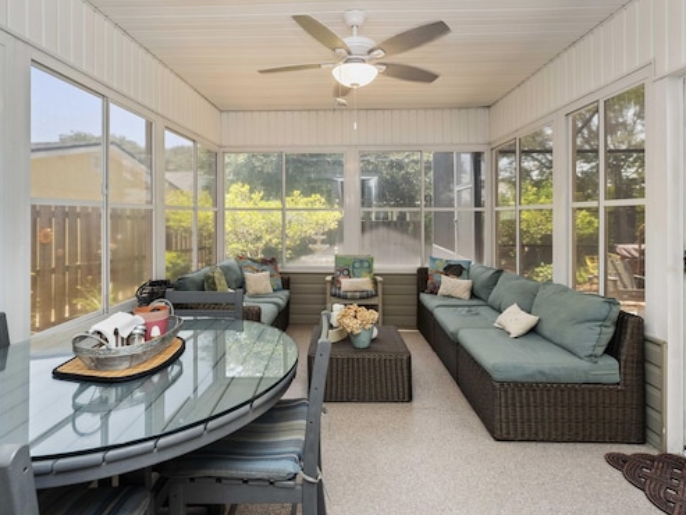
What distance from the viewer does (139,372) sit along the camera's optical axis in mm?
1611

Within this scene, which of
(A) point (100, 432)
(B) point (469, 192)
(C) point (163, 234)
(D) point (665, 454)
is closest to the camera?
(A) point (100, 432)

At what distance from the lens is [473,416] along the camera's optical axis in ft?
10.2

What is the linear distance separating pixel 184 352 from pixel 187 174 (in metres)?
3.46

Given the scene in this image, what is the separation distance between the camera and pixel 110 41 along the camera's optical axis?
3253 mm

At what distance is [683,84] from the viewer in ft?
8.70

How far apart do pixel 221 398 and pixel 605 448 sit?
2452mm

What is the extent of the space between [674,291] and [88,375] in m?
3.10

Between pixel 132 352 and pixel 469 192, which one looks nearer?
pixel 132 352

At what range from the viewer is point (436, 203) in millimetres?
6037

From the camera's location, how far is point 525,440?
108 inches

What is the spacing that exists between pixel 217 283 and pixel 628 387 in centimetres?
348

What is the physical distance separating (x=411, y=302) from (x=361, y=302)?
0.90m

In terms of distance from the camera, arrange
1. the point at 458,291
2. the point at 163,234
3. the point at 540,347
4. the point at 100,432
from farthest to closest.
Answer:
1. the point at 458,291
2. the point at 163,234
3. the point at 540,347
4. the point at 100,432

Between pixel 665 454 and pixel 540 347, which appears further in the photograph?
pixel 540 347

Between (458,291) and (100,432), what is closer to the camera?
(100,432)

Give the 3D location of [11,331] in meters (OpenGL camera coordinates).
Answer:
(-1.82, -0.41, -2.39)

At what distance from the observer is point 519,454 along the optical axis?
8.53 feet

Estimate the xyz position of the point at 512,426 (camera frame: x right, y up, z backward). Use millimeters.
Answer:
(1062, -1059, -2752)

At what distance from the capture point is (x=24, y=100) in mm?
2459

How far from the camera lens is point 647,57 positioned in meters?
2.80

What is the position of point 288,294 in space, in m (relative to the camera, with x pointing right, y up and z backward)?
(-0.70, -0.47, -5.63)

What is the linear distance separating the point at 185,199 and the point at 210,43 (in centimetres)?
181
